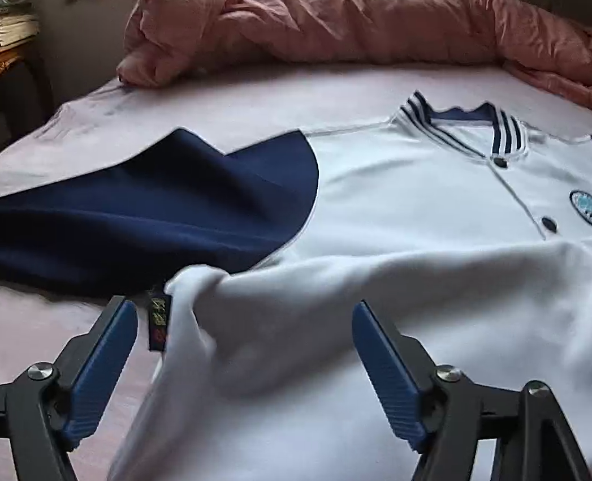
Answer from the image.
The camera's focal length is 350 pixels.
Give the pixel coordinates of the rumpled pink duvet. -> (357, 24)
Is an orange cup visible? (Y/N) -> N
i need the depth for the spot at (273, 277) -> 16.5 cm
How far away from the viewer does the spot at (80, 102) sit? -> 60.5 cm
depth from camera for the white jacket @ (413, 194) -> 29.6 cm
